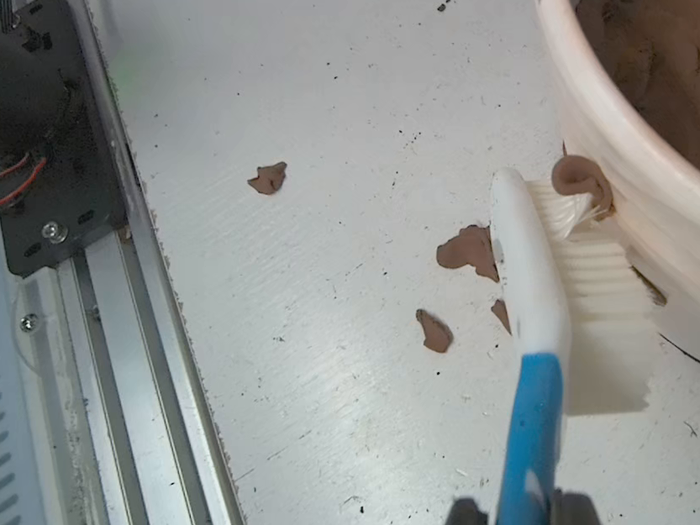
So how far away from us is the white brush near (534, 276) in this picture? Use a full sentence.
The range from the camera to the white brush near (534, 276) is 4.5 inches.
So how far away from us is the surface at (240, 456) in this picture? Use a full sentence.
The range from the camera to the surface at (240, 456) is 12.1 inches.
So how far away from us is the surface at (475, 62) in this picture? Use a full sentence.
The range from the camera to the surface at (475, 62) is 12.2 inches.
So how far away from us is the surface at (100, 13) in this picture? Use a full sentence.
The range from the camera to the surface at (100, 13) is 16.8 inches.
